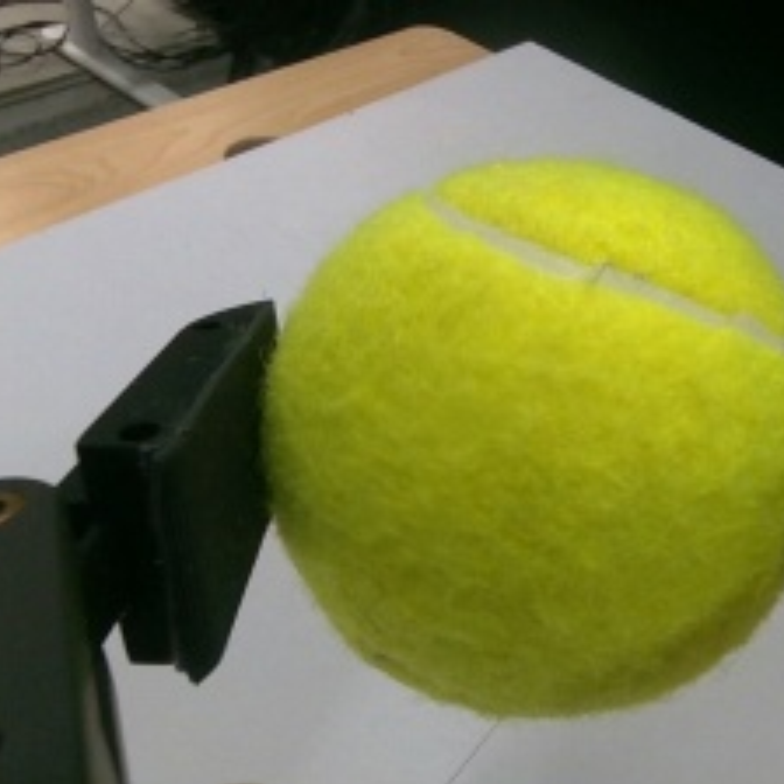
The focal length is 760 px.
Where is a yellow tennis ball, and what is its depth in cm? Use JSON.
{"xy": [540, 428], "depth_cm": 7.5}
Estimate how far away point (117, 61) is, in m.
1.816
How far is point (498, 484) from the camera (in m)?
0.076
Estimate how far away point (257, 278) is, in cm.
35.7
